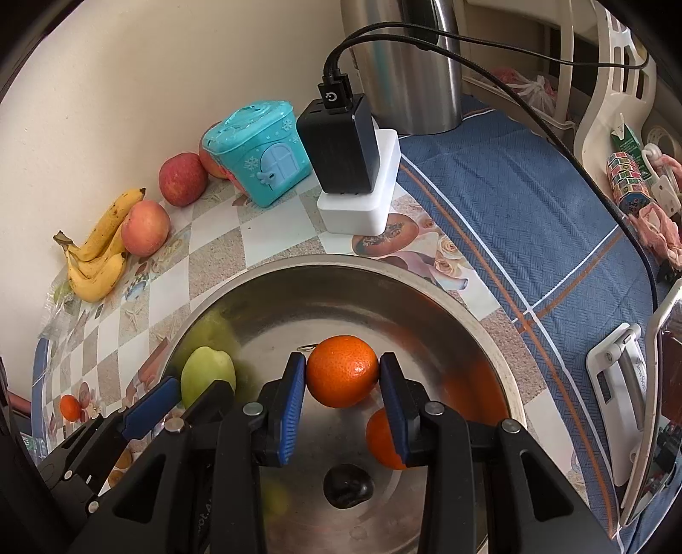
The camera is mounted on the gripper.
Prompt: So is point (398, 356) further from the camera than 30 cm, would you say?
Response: No

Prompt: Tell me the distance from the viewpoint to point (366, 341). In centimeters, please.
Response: Roughly 15.6 cm

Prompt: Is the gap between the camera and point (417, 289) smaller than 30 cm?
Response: Yes

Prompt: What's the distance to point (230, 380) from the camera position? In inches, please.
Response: Roughly 6.1 in

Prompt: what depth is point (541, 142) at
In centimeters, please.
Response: Roughly 19.8 cm

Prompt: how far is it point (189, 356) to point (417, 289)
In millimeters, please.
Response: Roughly 157 mm

